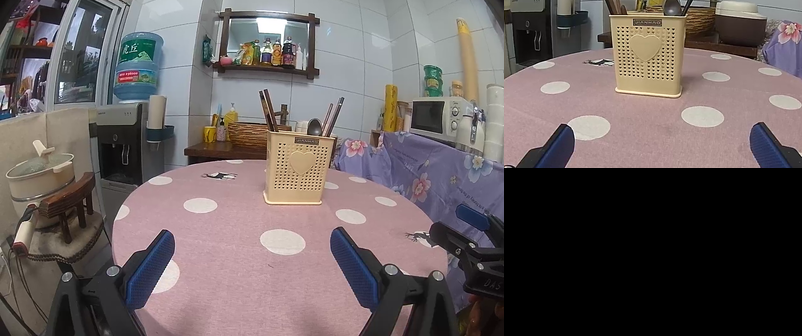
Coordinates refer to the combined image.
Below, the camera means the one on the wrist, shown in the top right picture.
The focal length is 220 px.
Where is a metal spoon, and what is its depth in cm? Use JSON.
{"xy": [671, 5], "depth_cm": 41.5}
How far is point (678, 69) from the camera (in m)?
0.405
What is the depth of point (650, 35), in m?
0.390
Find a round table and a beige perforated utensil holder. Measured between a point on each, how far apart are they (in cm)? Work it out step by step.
Round table: pixel (661, 160), depth ~ 24.9 cm
Beige perforated utensil holder: pixel (647, 56), depth ~ 40.3 cm
Difference in the image plane ~ 13.3 cm
Depth difference = 40.3 - 24.9 = 15.4 cm
Total distance = sqrt(difference in the image plane**2 + depth difference**2) = sqrt(13.3**2 + 15.4**2) = 20.3 cm
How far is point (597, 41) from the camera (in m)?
1.202
